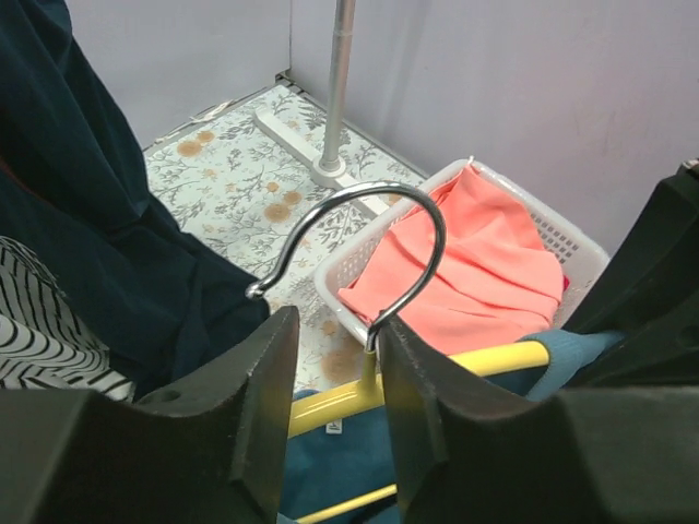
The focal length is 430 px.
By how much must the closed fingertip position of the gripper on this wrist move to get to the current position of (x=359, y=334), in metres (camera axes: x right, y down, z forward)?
(0.022, 0.056, 0.312)

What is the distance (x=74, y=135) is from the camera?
274 mm

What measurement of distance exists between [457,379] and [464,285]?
491 mm

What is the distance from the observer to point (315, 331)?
1.879ft

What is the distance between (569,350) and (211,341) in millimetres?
416

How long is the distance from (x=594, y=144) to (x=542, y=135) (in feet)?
0.24

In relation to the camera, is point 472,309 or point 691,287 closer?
point 691,287

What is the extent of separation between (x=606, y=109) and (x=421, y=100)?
0.29 m

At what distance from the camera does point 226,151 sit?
73.5 cm

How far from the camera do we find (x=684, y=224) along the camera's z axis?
16.5cm

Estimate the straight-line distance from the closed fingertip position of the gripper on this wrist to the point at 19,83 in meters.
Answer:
0.22

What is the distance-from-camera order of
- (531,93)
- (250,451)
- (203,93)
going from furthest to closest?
(203,93), (531,93), (250,451)

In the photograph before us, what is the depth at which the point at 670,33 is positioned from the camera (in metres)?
0.47

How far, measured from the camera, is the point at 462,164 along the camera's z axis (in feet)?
2.09

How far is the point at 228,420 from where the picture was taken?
0.07 meters

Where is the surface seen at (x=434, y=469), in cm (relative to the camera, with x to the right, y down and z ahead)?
(1.4, 3.1, 6.4)

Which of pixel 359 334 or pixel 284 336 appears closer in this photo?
pixel 284 336

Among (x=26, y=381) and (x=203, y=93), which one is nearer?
(x=26, y=381)

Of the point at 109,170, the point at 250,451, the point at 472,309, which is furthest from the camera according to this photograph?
the point at 472,309

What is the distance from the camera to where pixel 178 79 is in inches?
28.30

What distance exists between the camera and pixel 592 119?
0.57 meters

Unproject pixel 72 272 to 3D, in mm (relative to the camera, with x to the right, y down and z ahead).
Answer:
(-201, 5, 318)

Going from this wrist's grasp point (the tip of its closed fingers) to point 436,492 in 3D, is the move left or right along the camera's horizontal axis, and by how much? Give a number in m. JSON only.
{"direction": "right", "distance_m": 0.017}

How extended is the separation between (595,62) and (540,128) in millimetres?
112

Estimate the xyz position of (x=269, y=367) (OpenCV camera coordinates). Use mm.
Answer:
(-17, 23, 99)

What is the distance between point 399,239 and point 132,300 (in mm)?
322

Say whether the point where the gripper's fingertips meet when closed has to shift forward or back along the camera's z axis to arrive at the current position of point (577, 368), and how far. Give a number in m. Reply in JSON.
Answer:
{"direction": "forward", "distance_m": 0.041}
